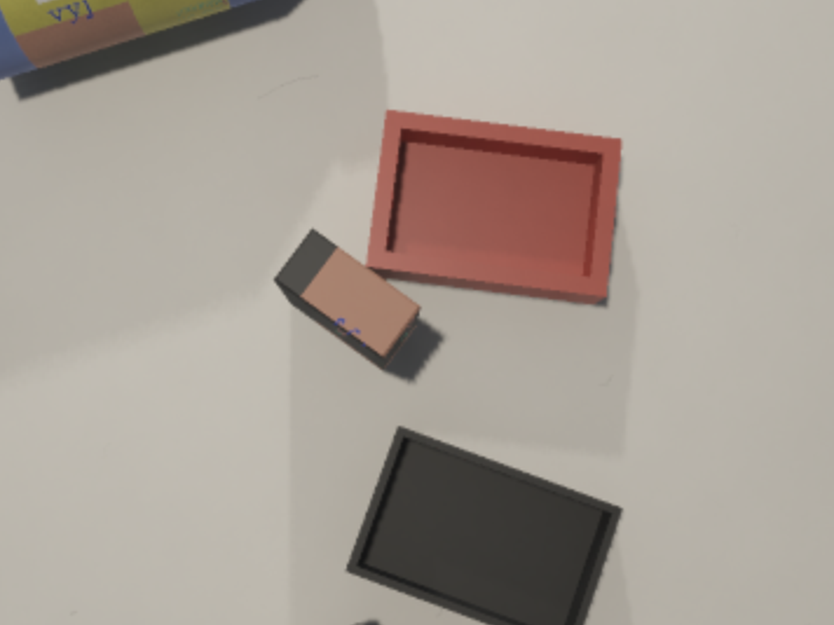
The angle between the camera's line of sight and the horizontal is 83 degrees.
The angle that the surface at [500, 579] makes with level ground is 0 degrees.
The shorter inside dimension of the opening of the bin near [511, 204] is 42 millimetres.
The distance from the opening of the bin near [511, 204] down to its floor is 16 millimetres.
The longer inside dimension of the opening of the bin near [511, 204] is 68 millimetres.
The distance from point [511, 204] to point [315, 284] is 91 millimetres.
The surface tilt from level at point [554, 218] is 0 degrees.
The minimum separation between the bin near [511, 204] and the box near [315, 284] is 4 millimetres.
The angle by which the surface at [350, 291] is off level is 0 degrees.
